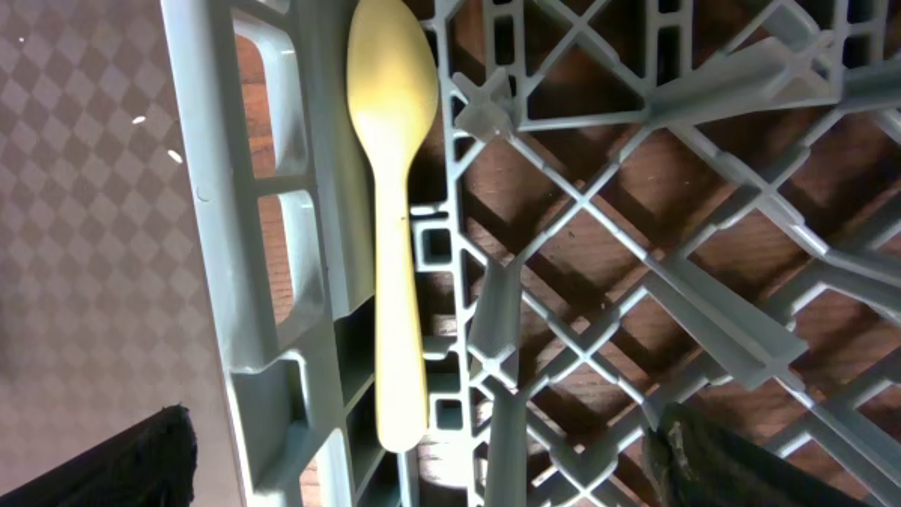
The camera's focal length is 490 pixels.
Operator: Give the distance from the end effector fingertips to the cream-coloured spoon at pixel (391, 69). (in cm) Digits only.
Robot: 11
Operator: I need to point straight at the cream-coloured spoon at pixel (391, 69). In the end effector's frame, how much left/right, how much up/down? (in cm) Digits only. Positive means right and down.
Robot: [-1, -6]
